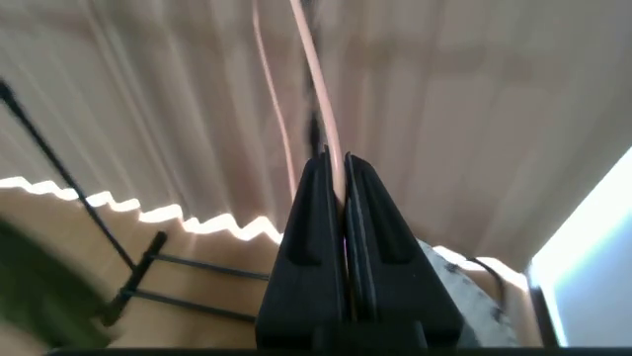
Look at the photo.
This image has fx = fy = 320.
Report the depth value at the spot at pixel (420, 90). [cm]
about 83.5 centimetres
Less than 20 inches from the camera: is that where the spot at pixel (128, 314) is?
no
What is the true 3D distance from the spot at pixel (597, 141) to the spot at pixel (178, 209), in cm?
about 140.9 centimetres
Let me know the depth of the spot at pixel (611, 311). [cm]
about 78.6 centimetres
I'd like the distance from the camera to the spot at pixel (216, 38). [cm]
about 76.8 centimetres
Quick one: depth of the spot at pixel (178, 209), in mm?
about 1324 millimetres
